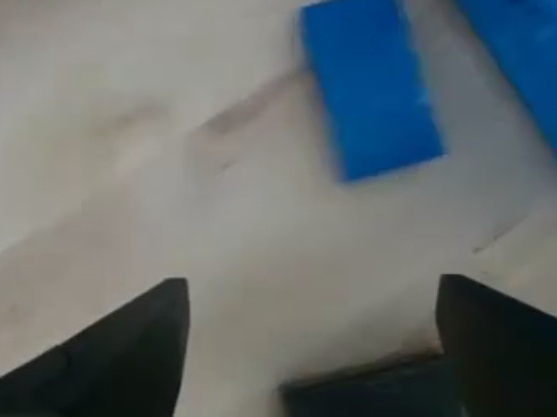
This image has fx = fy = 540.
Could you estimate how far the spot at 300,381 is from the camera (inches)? 7.2 inches
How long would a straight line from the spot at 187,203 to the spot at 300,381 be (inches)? 2.8 inches
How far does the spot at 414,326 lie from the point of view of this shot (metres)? 0.188 metres
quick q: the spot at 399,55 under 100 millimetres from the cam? nope
